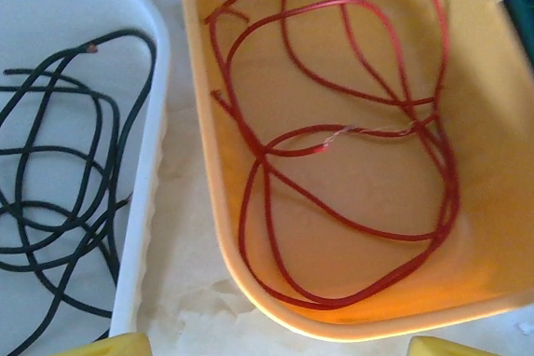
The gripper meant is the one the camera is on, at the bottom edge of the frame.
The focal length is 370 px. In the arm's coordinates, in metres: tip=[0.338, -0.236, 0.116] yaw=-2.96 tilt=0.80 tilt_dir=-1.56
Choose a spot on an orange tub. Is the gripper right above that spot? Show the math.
Orange tub: at (264, 306)
Going straight down, the gripper lands at: (245, 350)
Gap right in the picture ≈ 0.001 m
Gap up in the picture ≈ 0.015 m
Picture right, in the arm's axes = (cos(yaw), sin(yaw)) = (cos(-2.96), sin(-2.96)) = (-0.984, -0.181)
Picture up, in the arm's axes = (-sin(yaw), cos(yaw)) = (0.181, -0.984)
Move = gap right * picture right + gap up * picture up = 0.001 * (-0.984, -0.181) + 0.015 * (0.181, -0.984) = (0.002, -0.015) m
Goal = tip + move = (0.338, -0.236) + (0.002, -0.015) = (0.340, -0.251) m
Length of the move = sqrt(0.002^2 + (-0.015)^2) = 0.015 m
Lined up (within 0.02 m)? 0.015 < 0.02, so yes
